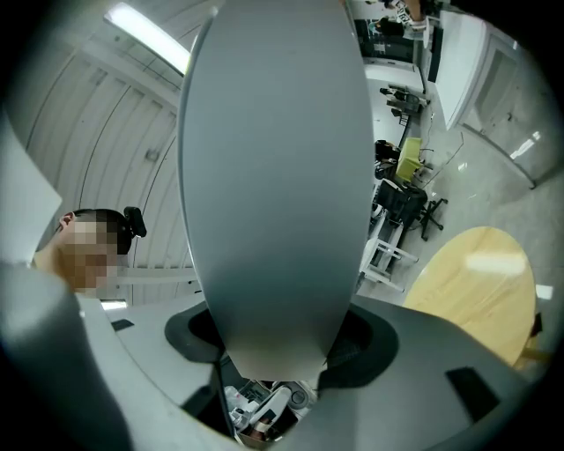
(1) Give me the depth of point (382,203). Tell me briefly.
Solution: 2.17 meters, roughly.
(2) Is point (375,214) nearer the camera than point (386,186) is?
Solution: No
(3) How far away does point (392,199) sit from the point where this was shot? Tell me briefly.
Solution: About 2.13 meters.
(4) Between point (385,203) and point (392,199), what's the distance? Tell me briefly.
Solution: Approximately 0.20 meters.
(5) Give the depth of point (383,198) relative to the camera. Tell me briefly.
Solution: 2.18 meters, roughly.
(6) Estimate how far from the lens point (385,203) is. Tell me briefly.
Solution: Approximately 2.16 meters.
